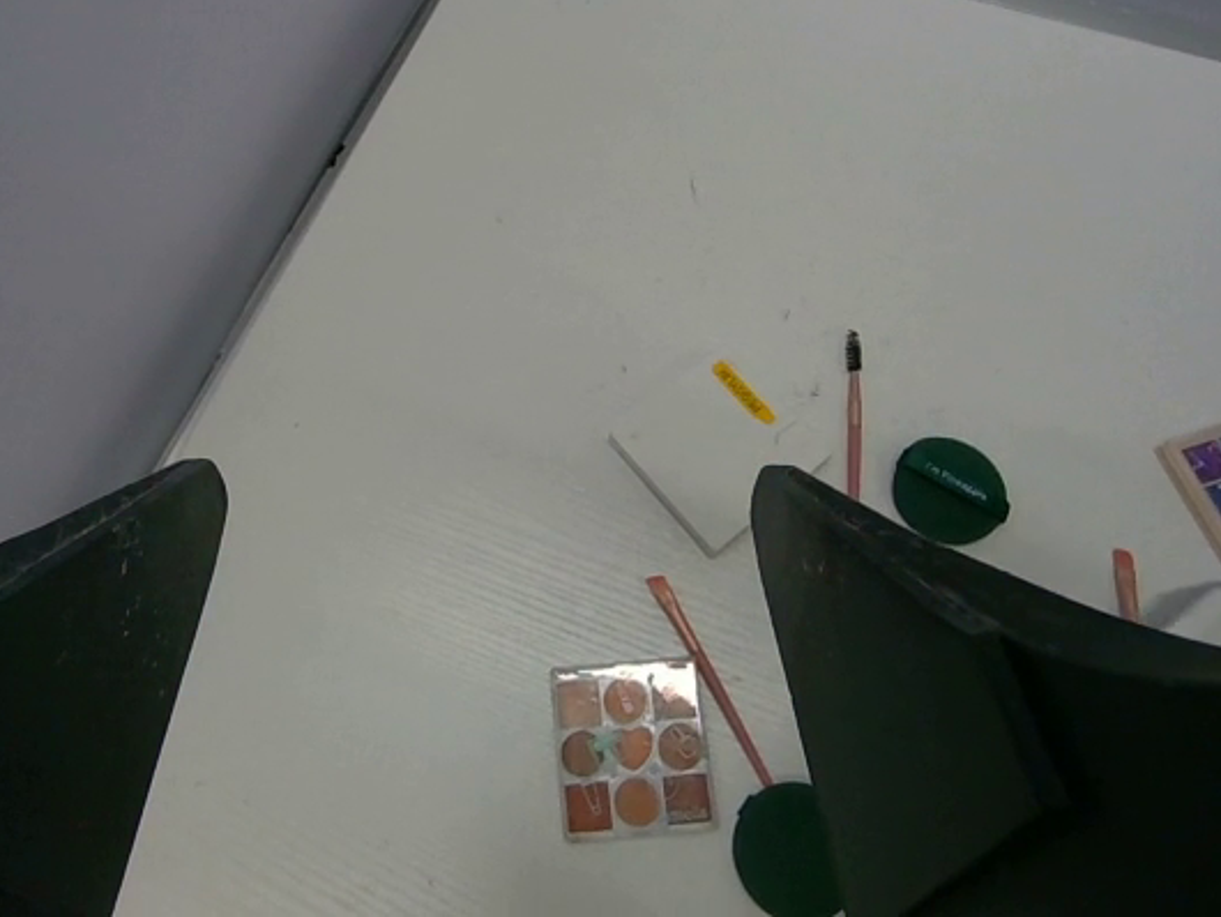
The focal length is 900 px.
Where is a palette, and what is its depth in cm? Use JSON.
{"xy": [630, 720], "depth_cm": 38.9}
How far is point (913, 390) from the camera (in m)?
0.45
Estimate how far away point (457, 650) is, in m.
0.41
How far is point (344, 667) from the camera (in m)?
0.41
